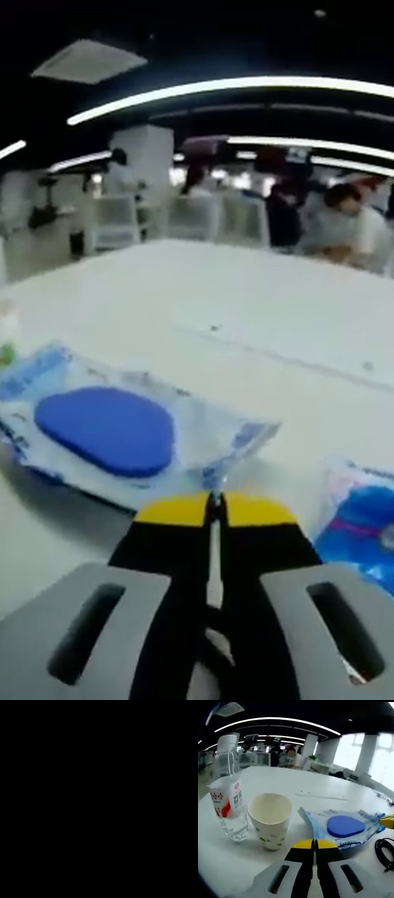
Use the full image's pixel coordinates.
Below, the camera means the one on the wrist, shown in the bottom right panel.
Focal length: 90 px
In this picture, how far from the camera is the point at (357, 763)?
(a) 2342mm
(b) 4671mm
(a)
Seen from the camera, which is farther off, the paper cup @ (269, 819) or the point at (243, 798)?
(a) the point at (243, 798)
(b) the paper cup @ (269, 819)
(a)
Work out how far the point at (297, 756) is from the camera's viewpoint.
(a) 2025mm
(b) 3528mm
(a)
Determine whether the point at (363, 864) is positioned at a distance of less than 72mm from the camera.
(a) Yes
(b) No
(b)
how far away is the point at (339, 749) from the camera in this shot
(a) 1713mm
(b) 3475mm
(b)
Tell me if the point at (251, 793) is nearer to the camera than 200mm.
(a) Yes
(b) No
(b)
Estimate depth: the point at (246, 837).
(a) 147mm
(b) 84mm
(a)
